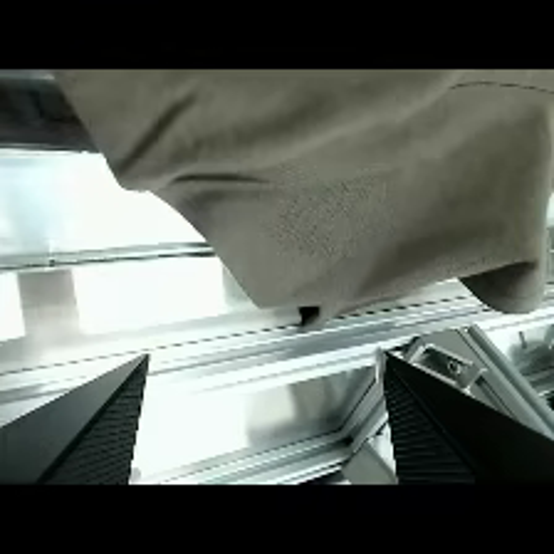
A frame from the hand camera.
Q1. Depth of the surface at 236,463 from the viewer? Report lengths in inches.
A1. The depth is 14.3 inches.

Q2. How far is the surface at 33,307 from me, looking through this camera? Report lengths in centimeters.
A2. 20.2 centimeters.

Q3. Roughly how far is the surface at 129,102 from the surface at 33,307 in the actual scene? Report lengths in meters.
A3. I'd say 0.080 meters.

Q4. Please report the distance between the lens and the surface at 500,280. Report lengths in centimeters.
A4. That's 26.8 centimeters.

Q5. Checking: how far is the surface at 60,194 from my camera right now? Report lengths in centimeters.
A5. Roughly 17.7 centimeters from the viewpoint.

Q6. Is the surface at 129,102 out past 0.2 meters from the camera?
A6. no

